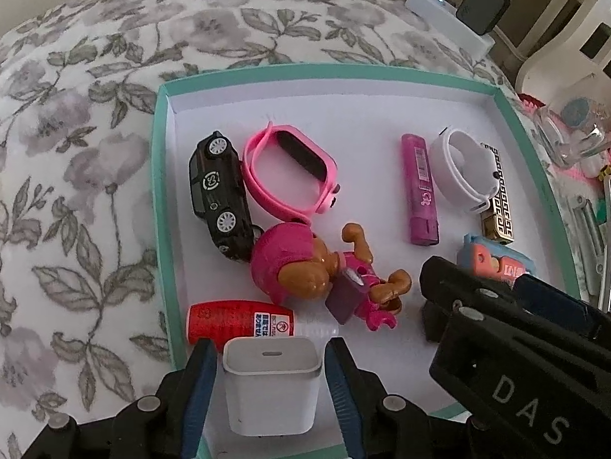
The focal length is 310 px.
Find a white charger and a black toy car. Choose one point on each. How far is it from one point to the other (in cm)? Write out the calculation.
White charger: at (272, 387), depth ~ 12.1 cm
Black toy car: at (220, 196), depth ~ 14.8 cm
Offset in the image plane ~ 8.8 cm
Depth offset = 14.8 - 12.1 = 2.7 cm
Straight-line distance = sqrt(offset in the image plane**2 + depth offset**2) = sqrt(8.8**2 + 2.7**2) = 9.2 cm
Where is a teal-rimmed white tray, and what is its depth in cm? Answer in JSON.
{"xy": [162, 224], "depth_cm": 15.3}
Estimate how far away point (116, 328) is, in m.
0.17
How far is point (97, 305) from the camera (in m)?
0.17
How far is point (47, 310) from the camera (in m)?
0.17
